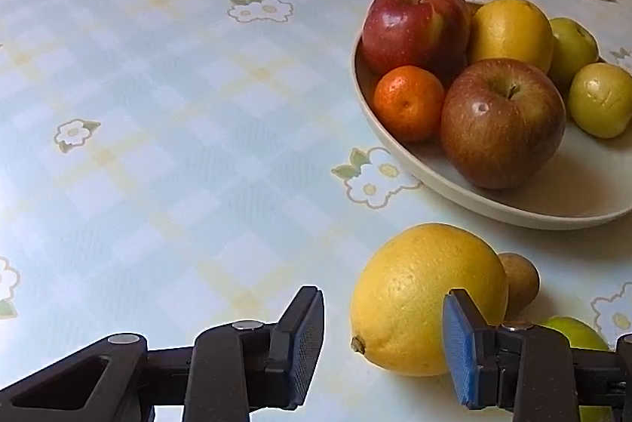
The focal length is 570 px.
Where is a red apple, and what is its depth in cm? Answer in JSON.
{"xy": [501, 115], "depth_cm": 25.8}
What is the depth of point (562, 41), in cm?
34.9
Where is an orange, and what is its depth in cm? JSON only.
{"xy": [409, 97], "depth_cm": 28.6}
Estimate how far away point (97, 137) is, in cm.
26.9
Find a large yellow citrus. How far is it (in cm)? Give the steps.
Pixel: (405, 281)
Edge pixels: (363, 354), (486, 244)
Apparent size = sqrt((486 - 363)**2 + (354 - 244)**2) = 165 px
True size ~ 6.0 cm
Depth = focal length * true size / apparent size = 570 * 6.0 / 165 = 20.7 cm
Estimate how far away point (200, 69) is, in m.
0.32
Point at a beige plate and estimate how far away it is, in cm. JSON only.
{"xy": [589, 183], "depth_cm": 31.8}
